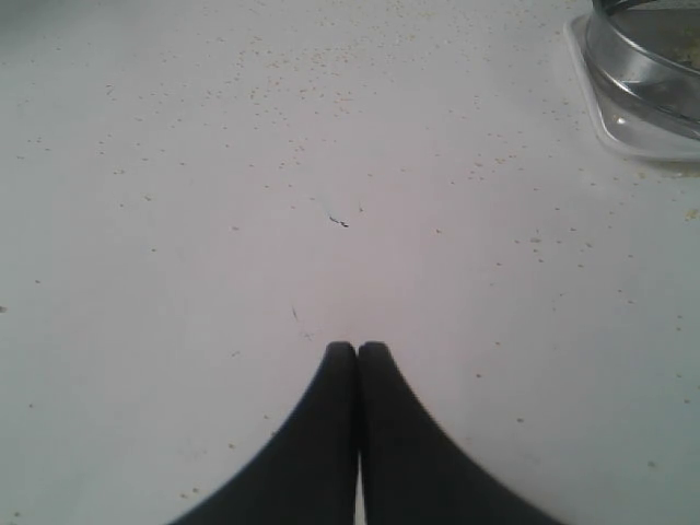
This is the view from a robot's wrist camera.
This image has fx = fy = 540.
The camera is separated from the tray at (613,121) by 36.4 cm.
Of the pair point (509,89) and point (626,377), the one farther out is point (509,89).
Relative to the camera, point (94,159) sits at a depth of 38.2 cm.
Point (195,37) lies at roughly 50.3 cm from the camera.
